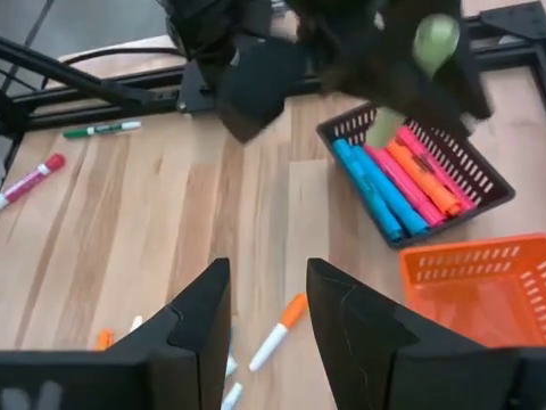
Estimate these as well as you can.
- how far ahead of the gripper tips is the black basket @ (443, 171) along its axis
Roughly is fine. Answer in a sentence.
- Along where the gripper points, the separation between its tips and the black basket @ (443, 171) is 26 centimeters.
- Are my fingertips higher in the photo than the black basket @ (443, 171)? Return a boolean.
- False.
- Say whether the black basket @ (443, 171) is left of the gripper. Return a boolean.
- False
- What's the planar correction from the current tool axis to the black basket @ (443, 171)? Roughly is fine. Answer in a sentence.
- The alignment correction needed for the black basket @ (443, 171) in the gripper's frame is 20 centimeters to the right and 4 centimeters down.
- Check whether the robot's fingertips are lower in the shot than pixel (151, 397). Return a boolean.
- False.
